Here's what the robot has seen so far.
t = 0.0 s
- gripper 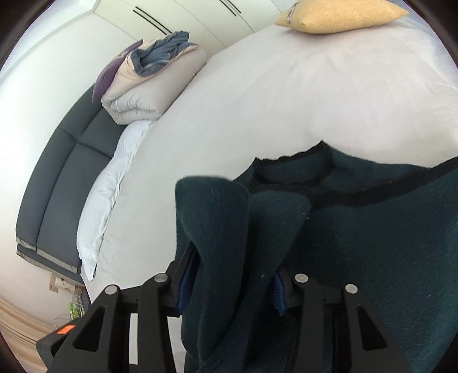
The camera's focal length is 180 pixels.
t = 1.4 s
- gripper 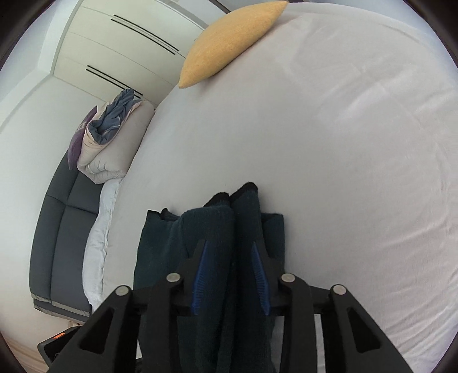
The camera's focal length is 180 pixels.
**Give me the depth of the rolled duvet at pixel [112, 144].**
92.9 cm

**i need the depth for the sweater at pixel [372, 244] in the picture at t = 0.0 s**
9.6 cm

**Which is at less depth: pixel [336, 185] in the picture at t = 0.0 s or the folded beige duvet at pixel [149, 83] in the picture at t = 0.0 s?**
Pixel [336, 185] in the picture at t = 0.0 s

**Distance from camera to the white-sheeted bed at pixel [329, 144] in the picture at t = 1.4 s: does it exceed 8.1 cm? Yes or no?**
Yes

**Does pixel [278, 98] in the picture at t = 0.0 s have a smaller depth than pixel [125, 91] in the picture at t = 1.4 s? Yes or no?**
Yes

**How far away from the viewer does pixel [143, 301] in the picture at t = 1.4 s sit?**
6.3 cm

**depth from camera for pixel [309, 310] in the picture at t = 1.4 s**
5.3 cm

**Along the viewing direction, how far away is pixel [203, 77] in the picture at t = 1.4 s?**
43.6 cm

